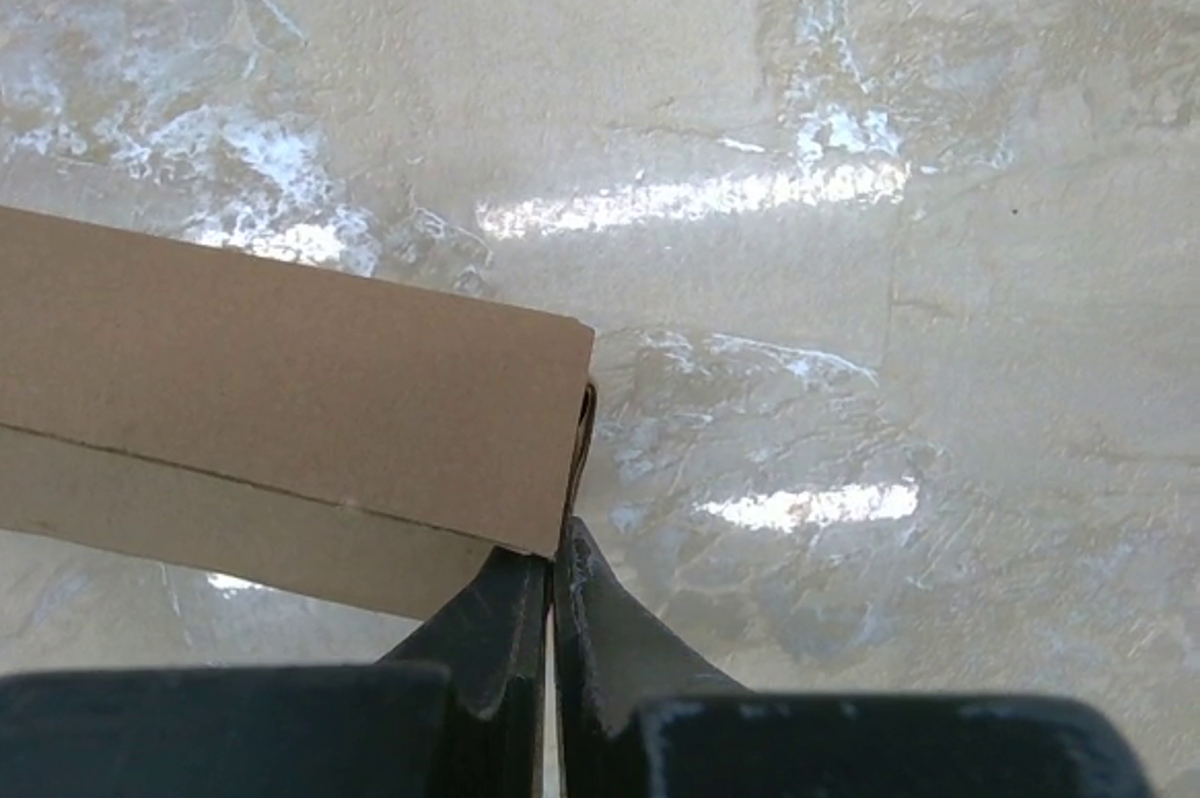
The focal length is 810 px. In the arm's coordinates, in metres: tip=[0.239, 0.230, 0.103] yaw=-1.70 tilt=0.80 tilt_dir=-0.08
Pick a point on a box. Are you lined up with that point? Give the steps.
Box: at (324, 434)
Going straight down, the gripper lands at: (568, 474)
Offset right in the image ≈ -0.032 m
Offset up in the image ≈ 0.021 m
Image right, in the arm's axes = (cos(yaw), sin(yaw)) = (cos(-1.70), sin(-1.70)) = (-0.129, -0.992)
Image up, in the arm's axes = (-sin(yaw), cos(yaw)) = (0.992, -0.129)
Move = offset right * image right + offset up * image up = -0.032 * (-0.129, -0.992) + 0.021 * (0.992, -0.129) = (0.025, 0.029) m
Target = tip + move = (0.239, 0.230) + (0.025, 0.029) = (0.264, 0.259) m
Length of the move = sqrt(0.025^2 + 0.029^2) = 0.038 m
Lined up (within 0.02 m)? 0.038 >= 0.02, so no
